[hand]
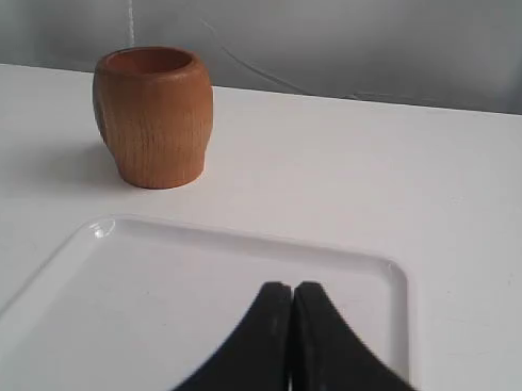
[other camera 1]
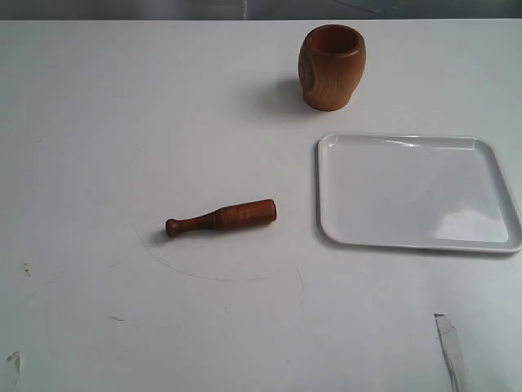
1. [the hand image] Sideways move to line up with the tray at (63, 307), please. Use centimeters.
15.1 cm left
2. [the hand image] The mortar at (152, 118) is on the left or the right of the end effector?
left
